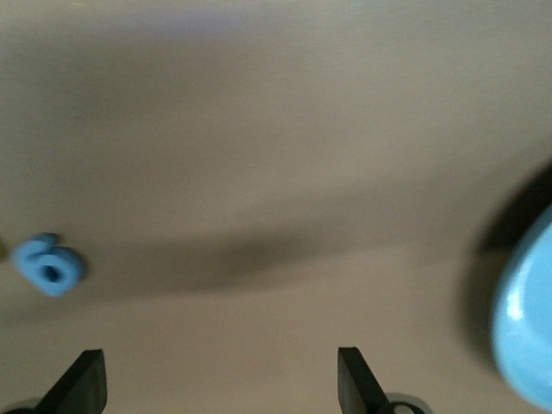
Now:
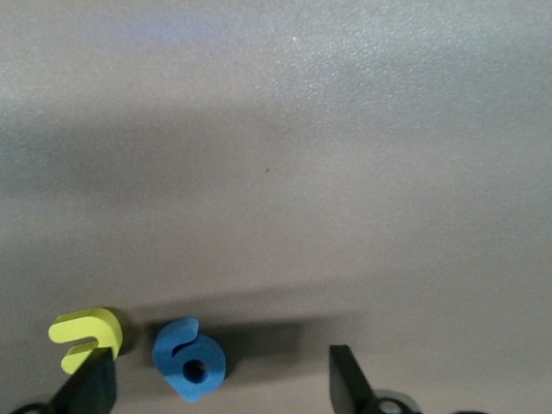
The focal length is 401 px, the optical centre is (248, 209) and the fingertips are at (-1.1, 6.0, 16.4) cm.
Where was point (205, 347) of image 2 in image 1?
[59, 256]
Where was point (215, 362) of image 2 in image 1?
[69, 268]
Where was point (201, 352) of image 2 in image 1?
[55, 260]
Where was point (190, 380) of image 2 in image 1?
[50, 280]
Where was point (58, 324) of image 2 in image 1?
out of view
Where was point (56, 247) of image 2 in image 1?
out of view
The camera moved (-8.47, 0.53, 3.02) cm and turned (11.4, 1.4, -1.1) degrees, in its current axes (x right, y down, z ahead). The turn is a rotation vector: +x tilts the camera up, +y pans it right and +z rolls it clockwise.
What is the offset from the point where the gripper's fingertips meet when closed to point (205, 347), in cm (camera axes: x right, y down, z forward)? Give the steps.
In image 1: (59, 256)
Lens distortion: small
With the camera's turn undone = (59, 256) rotated by (-11.4, -1.4, 1.1) degrees = (36, 337)
Shift in x = 36 − 205 = -169 px
Pixels from centre = 36 − 248 = -212 px
Depth = (focal length × move right − pixels from centre × move ahead) ÷ shift = (401 × (-8.47) − (-212) × 3.02) ÷ (-169) = (-3396.47 − (-640.24)) ÷ (-169) = -2756.23 ÷ (-169) = 16.3 cm
Right of the camera = (x − centre x) × depth ÷ focal length = (205 − 248) × 16.3 ÷ 401 = -1.7 cm
Down from the camera = (y − centre y) × depth ÷ focal length = (347 − 209) × 16.3 ÷ 401 = 5.6 cm
From the fingertips = (right, down, depth) − fingertips = (-1.7, 5.6, 16.3) − (-1.1, 6.0, 16.4) = (-0.6, -0.4, -0.1) cm
Between the fingers? yes
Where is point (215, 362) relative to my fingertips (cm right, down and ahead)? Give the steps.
In image 1: (69, 268)
Lens distortion: small
With the camera's turn undone = (69, 268) rotated by (-11.4, -1.4, 1.1) degrees = (46, 350)
Shift in x = 46 − 215 = -169 px
Pixels from centre = 46 − 248 = -202 px
Depth = (focal length × move right − pixels from centre × move ahead) ÷ shift = (401 × (-8.47) − (-202) × 3.02) ÷ (-169) = (-3396.47 − (-610.04)) ÷ (-169) = -2786.43 ÷ (-169) = 16.5 cm
Right of the camera = (x − centre x) × depth ÷ focal length = (215 − 248) × 16.5 ÷ 401 = -1.4 cm
Down from the camera = (y − centre y) × depth ÷ focal length = (362 − 209) × 16.5 ÷ 401 = 6.3 cm
From the fingertips = (right, down, depth) − fingertips = (-1.4, 6.3, 16.5) − (-1.1, 6.0, 16.4) = (-0.3, 0.3, 0.1) cm
Between the fingers? yes
